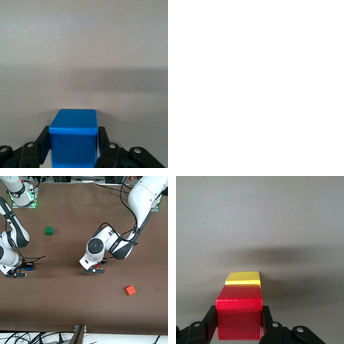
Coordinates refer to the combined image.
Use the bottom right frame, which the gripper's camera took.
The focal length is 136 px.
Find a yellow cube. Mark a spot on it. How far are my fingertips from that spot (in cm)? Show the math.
Where the fingertips would meet: pixel (239, 312), depth: about 16.4 cm
Yellow cube: pixel (243, 278), depth: about 19.9 cm
Ahead = object depth - fingertip depth = 19.9 - 16.4 = 3.5 cm
Right of the fingertips: about 0.3 cm
Down from the fingertips: about -3.7 cm
Straight-line distance = sqrt(ahead^2 + right^2 + down^2) = sqrt(3.5^2 + 0.3^2 + (-3.7)^2) = 5.1 cm
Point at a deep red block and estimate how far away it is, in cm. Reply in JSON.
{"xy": [239, 316], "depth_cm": 14.5}
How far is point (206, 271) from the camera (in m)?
0.238
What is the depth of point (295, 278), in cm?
23.7
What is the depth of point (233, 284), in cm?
18.9
